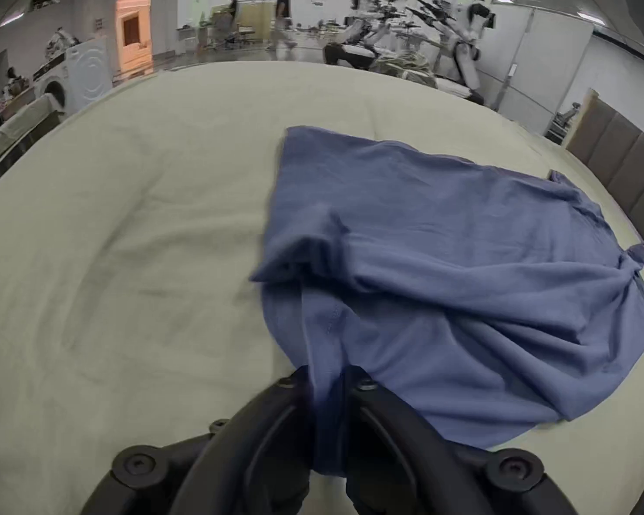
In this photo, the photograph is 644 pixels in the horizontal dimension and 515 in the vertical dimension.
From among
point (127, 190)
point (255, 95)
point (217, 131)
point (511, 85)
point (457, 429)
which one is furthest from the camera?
point (511, 85)

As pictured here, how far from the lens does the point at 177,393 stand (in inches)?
3.57

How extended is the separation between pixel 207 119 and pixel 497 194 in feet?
1.239

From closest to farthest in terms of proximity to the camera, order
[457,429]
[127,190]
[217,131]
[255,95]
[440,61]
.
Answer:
[457,429], [127,190], [217,131], [255,95], [440,61]

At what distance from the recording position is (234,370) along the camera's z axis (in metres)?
0.102

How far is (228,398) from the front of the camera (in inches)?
3.70

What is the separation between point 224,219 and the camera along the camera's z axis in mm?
161

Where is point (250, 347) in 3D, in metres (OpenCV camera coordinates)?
(-0.035, 0.043, 0.112)

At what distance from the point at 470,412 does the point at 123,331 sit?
20.7 centimetres

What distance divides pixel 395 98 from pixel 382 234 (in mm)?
414

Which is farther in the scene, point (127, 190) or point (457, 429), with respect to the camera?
point (127, 190)

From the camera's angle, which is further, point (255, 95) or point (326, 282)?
point (255, 95)

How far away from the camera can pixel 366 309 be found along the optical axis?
0.503 ft

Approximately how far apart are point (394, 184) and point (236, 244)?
0.497 feet

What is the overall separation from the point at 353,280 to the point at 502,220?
193 mm

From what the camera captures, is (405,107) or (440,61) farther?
(440,61)

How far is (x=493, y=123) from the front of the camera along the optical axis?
500 millimetres

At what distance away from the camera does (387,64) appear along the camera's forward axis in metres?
1.059

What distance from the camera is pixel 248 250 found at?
0.481 ft

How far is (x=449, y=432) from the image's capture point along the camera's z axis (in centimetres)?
11.2

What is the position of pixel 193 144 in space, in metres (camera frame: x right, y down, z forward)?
(-0.139, -0.121, 0.227)

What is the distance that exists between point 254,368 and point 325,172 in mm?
162

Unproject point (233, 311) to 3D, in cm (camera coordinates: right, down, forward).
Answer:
(-4.6, 2.8, 12.2)
